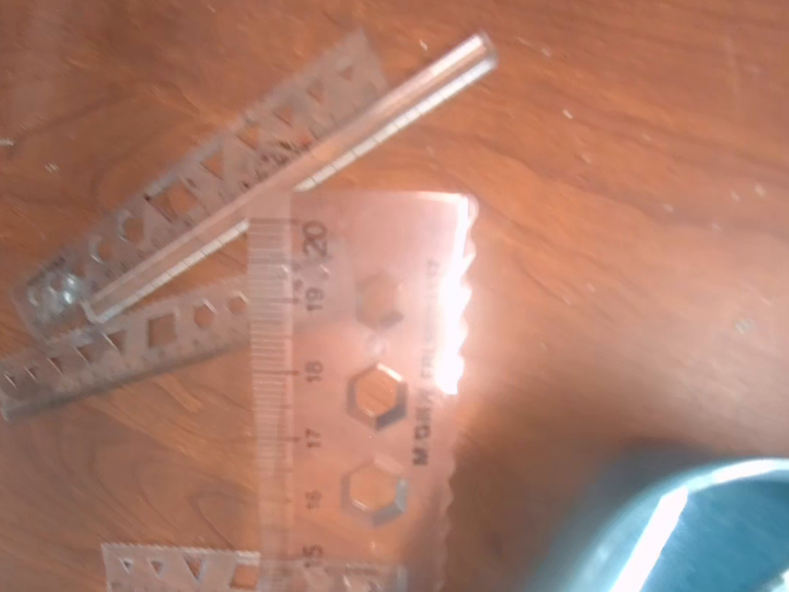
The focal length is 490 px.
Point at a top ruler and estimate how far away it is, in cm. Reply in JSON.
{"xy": [331, 112], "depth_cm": 21.6}
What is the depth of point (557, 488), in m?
0.21
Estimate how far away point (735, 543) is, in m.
0.20
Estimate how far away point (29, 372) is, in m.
0.28
